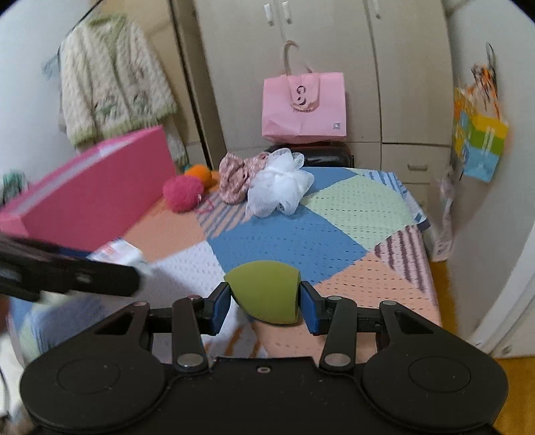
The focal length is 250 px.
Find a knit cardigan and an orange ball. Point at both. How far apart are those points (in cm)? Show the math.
Knit cardigan: pixel (116, 89), depth: about 82.7 cm
Orange ball: pixel (199, 171), depth: about 37.0 cm
Offset in the image plane: about 77.0 cm
Depth offset = 82.7 - 37.0 = 45.7 cm
Straight-line distance = sqrt(offset in the image plane^2 + depth offset^2) = sqrt(77.0^2 + 45.7^2) = 89.5 cm
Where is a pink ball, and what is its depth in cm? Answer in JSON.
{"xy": [183, 191], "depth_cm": 32.5}
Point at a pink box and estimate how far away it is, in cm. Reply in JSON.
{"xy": [86, 204], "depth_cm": 25.2}
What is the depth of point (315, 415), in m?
0.038
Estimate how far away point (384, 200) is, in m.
0.281
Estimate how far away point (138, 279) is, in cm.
12.6
